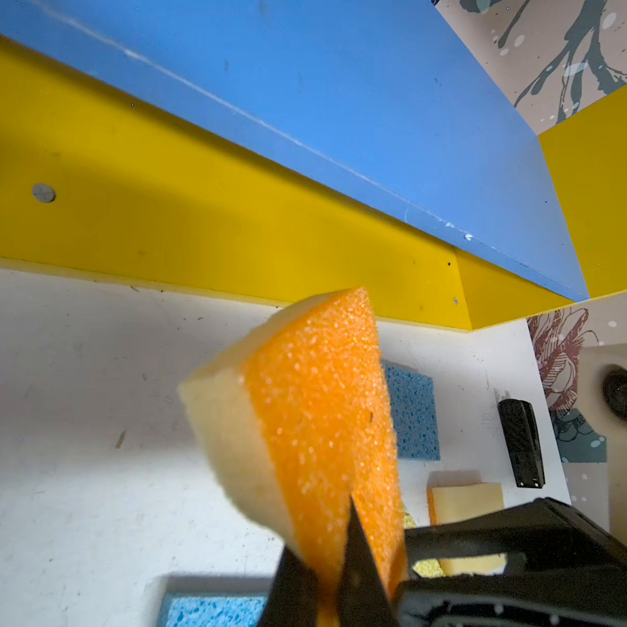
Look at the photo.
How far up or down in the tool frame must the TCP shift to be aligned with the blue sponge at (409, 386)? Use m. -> For the arm to point straight at the blue sponge at (409, 386), its up/down shift in the gripper's frame is 0.132 m down.
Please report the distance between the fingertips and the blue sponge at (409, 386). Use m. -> The fingertips are 0.265 m from the blue sponge at (409, 386).
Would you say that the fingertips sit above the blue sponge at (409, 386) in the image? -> No.
